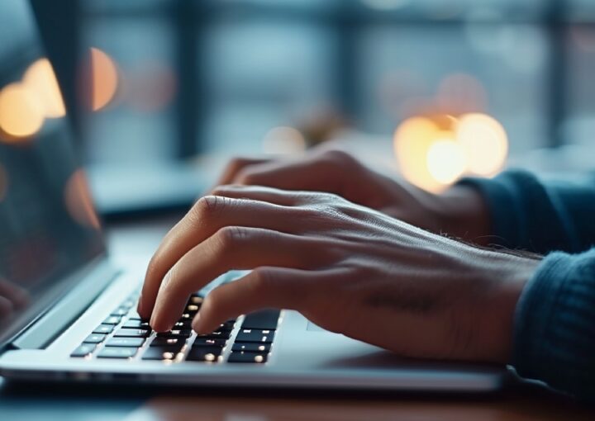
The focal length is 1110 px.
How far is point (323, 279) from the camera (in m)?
0.516
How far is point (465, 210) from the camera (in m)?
0.726
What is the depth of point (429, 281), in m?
0.521
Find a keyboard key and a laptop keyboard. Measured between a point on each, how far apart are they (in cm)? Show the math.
Keyboard key: pixel (117, 352), depth ~ 51.1 cm
Laptop keyboard: pixel (181, 338), depth ~ 53.4 cm
Offset in the image plane ~ 2.7 cm
Depth offset = 53.4 - 51.1 = 2.3 cm
Distance = sqrt(offset in the image plane**2 + depth offset**2) = sqrt(2.7**2 + 2.3**2) = 3.5 cm
